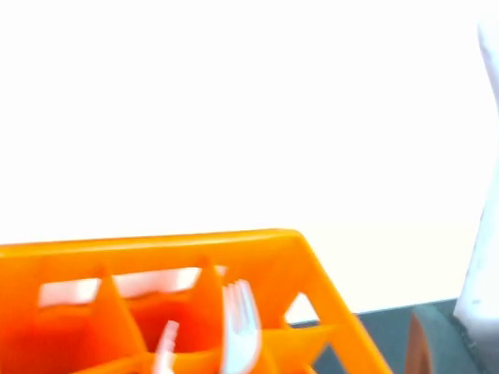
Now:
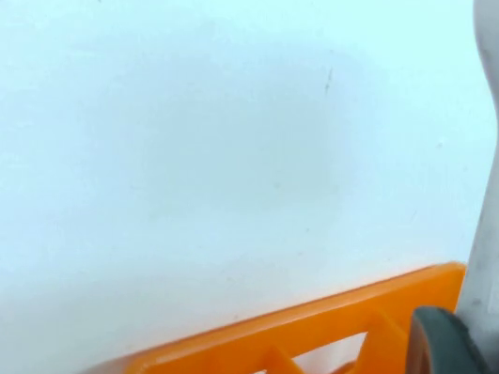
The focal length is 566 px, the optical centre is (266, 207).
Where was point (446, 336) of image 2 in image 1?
on the gripper
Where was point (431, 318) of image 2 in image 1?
on the gripper
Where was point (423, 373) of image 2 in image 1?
on the gripper
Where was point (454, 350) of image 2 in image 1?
on the gripper
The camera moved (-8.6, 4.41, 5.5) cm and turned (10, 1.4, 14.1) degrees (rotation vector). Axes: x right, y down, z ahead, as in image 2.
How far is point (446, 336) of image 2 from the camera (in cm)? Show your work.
Same point in image 1: it moves with the camera, so can't triangulate
Depth by eye: about 9.7 cm
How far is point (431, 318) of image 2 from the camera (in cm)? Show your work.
Same point in image 1: it moves with the camera, so can't triangulate
Depth by eye: about 10.5 cm
